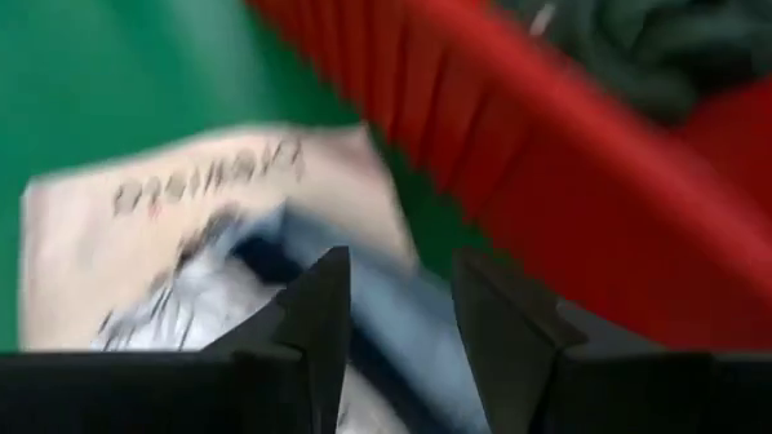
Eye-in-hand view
From where the picture was taken, the green garment at (664,29) is about 11 inches away.
The lateral offset of the green garment at (664,29) from the gripper fingertips is 8 inches right.
